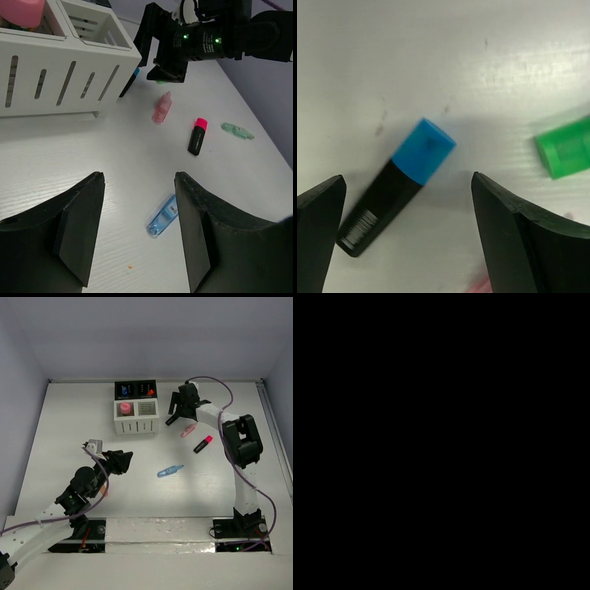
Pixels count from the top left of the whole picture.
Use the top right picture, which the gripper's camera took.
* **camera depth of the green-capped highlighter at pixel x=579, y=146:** 13.6 centimetres.
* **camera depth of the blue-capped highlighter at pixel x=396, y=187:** 16.1 centimetres.
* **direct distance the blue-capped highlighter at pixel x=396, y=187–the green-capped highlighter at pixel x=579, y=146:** 10.4 centimetres.
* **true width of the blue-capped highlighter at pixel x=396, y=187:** 2.6 centimetres.
